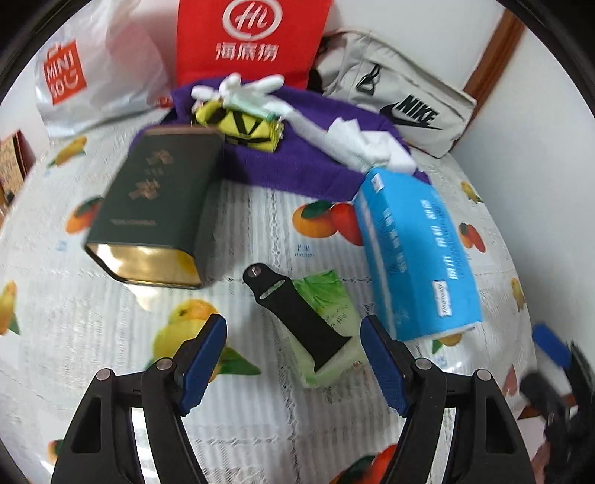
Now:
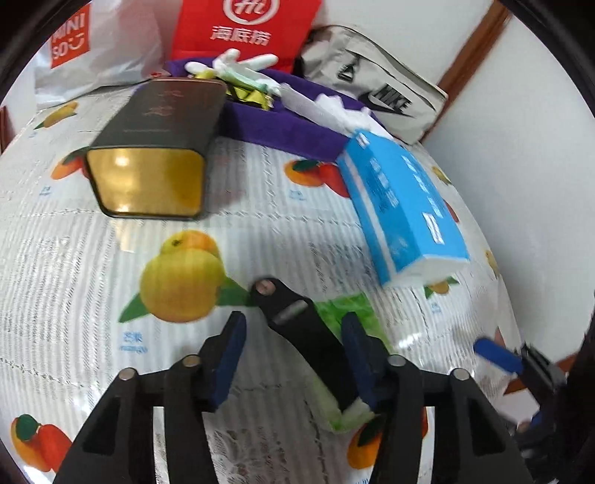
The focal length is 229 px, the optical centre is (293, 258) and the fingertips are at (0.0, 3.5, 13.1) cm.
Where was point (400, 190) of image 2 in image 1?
[411, 250]
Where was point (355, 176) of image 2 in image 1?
[369, 224]
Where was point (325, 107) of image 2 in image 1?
[340, 137]
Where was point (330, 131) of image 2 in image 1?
[343, 170]
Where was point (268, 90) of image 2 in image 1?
[277, 118]
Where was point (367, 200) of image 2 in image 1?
[378, 256]
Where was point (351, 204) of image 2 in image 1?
[364, 254]
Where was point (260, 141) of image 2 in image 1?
[268, 184]
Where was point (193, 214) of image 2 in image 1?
[197, 284]
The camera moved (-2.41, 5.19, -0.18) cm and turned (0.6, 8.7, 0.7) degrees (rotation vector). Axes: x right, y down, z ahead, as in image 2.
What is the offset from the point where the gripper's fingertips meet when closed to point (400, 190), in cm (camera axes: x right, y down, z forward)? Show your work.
Match in image 1: (411, 250)
Lens distortion: too large to triangulate
Estimated depth ≈ 16.5 cm
Right of the camera ≈ 8.7 cm
Down from the camera ≈ -5.6 cm
From the fingertips = (right, down, depth) − fingertips = (8.7, -5.6, 16.5) − (0.0, 3.5, 13.1) = (8.7, -9.1, 3.4) cm
Is that point where the fingertips would close? no
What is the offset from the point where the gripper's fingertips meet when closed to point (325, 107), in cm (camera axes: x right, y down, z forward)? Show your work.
Match in image 1: (340, 137)
Lens distortion: too large to triangulate
Estimated depth ≈ 24.7 cm
Right of the camera ≈ 4.1 cm
Down from the camera ≈ -19.6 cm
From the fingertips = (right, down, depth) − fingertips = (4.1, -19.6, 24.7) − (0.0, 3.5, 13.1) = (4.1, -23.1, 11.6) cm
Is that point where the fingertips would close? no
